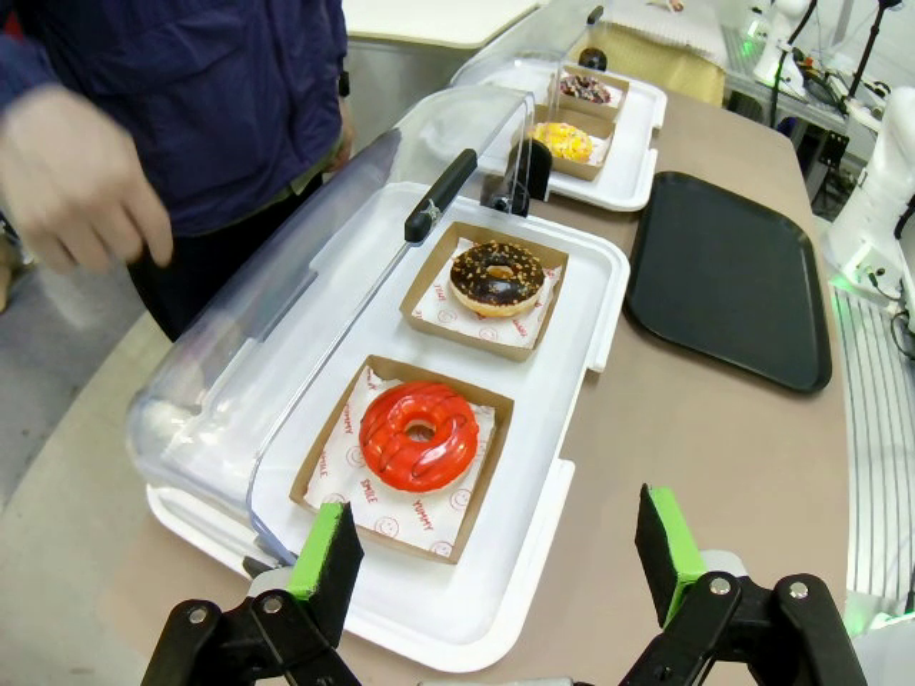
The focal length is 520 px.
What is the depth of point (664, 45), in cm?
149.3
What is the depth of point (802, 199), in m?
0.717
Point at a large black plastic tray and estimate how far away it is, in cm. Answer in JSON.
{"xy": [722, 285], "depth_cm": 56.4}
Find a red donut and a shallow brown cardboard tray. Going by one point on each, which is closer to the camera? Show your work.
Red donut: at (415, 465), depth ≈ 36.7 cm
Shallow brown cardboard tray: at (386, 368), depth ≈ 43.2 cm
Comparison: 36.7 < 43.2
Answer: red donut
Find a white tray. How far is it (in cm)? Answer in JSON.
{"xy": [452, 618], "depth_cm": 33.1}
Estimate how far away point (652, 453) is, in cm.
42.7
